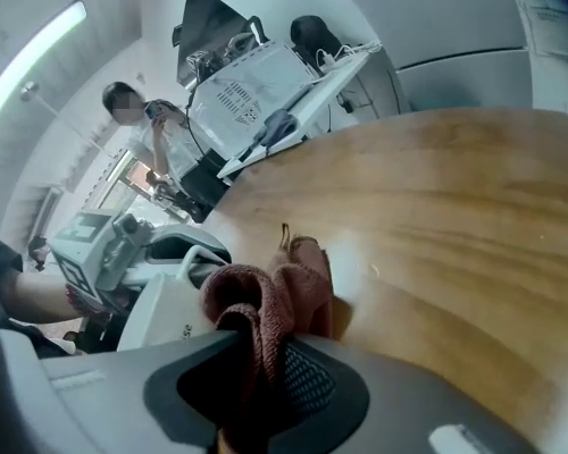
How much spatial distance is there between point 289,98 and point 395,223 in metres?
0.653

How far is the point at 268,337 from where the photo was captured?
0.081m

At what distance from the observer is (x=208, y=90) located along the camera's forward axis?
41.6cm

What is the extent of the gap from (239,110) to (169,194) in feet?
7.826

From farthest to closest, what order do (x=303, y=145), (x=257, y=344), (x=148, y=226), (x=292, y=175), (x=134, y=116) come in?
(x=134, y=116) → (x=303, y=145) → (x=292, y=175) → (x=148, y=226) → (x=257, y=344)

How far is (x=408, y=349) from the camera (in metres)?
0.073

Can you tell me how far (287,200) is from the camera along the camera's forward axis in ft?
0.839

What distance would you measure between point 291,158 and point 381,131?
0.602 ft

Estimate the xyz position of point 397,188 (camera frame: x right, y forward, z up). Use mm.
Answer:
(104, 146, 36)

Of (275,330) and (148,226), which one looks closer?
(275,330)

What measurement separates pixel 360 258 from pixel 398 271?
0.031 meters

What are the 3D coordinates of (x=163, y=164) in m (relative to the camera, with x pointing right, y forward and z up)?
(-0.711, 0.859, 0.399)

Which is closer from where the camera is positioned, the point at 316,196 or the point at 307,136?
the point at 316,196

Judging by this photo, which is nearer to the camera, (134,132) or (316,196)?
(316,196)

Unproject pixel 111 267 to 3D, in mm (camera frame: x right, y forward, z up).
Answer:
(-163, 113, -35)

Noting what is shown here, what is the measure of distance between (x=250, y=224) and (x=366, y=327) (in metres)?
0.232

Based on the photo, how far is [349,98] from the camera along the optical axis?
1207 millimetres

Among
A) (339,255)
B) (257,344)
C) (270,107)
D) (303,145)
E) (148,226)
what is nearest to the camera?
(257,344)

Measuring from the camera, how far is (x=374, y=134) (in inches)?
8.59

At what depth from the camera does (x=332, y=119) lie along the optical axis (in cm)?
128.6

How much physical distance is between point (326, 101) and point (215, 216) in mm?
437

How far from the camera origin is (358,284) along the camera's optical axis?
0.387ft

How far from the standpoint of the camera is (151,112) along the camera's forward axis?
63.9cm
